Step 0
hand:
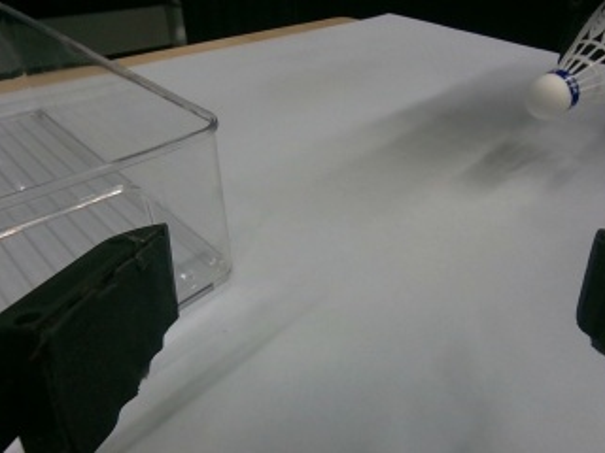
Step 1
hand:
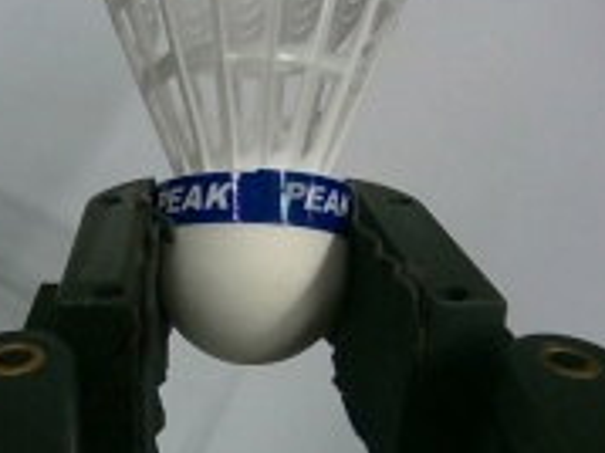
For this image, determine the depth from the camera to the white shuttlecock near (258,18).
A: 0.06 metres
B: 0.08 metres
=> B: 0.08 metres
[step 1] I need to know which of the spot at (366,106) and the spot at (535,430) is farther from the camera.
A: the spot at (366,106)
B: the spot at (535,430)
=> A: the spot at (366,106)
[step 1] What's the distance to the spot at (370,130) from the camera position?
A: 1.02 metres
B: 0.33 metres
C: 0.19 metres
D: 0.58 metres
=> B: 0.33 metres
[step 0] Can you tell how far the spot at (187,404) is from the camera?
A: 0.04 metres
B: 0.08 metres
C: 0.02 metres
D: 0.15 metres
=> D: 0.15 metres
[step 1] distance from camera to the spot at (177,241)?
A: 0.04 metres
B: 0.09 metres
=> B: 0.09 metres
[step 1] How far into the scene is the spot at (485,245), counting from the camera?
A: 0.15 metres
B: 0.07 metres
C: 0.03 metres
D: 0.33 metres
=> D: 0.33 metres
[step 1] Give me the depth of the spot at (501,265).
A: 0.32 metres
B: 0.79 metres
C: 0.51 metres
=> A: 0.32 metres
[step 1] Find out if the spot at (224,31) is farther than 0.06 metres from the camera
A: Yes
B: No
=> A: Yes
